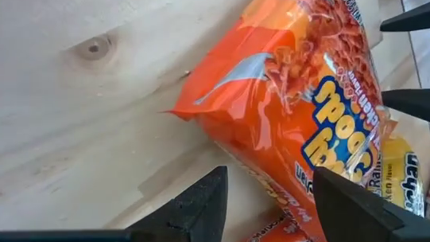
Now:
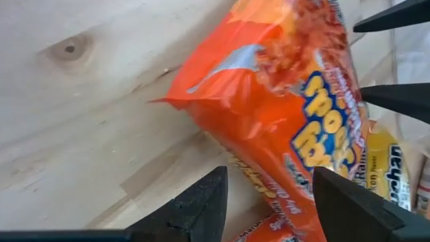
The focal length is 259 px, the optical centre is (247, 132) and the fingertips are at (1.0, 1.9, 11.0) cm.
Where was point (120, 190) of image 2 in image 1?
[137, 192]
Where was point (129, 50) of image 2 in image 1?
[152, 51]
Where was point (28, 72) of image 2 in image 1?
[51, 72]
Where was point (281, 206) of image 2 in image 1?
[293, 213]
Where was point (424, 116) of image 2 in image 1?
out of view
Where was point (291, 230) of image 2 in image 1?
[304, 234]
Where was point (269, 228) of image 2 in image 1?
[283, 231]
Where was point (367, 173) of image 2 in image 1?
[382, 182]
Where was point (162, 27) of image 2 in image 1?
[185, 28]
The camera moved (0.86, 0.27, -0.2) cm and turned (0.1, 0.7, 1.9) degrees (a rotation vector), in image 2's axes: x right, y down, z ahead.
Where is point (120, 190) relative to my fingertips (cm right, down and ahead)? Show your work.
Match in image 1: (137, 192)
Lens distortion: small
Corrected for the turn = (137, 192) rotated by (-0.1, -0.7, -1.9) degrees = (135, 196)
Disparity in x = 135 − 120 = 15 px
Pixels from centre = 135 − 247 = -112 px
Depth = (focal length × move right − pixels from centre × move ahead) / disparity = (259 × 0.86 − (-112) × (-0.2)) / 15 = (222.74 − 22.4) / 15 = 200.34 / 15 = 13.4 cm
Right of the camera ≈ -6.7 cm
Down from the camera ≈ 3.1 cm
From the fingertips = (right, down, depth) − fingertips = (-6.7, 3.1, 13.4) − (1.0, 1.9, 11.0) = (-7.7, 1.2, 2.4) cm
Between the fingers? no
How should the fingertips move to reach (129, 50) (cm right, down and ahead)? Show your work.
Match in image 1: (152, 51)
Lens distortion: small, but the point shifts too little to triangulate reliably
Depth ≈ 11.7 cm
Right of the camera = (x − centre x) × depth / focal length = (129 − 247) × 11.7 / 259 = -5.3 cm
Down from the camera = (y − centre y) × depth / focal length = (50 − 132) × 11.7 / 259 = -3.7 cm
From the fingertips = (right, down, depth) − fingertips = (-5.3, -3.7, 11.7) − (1.0, 1.9, 11.0) = (-6.3, -5.6, 0.7) cm
Between the fingers? no
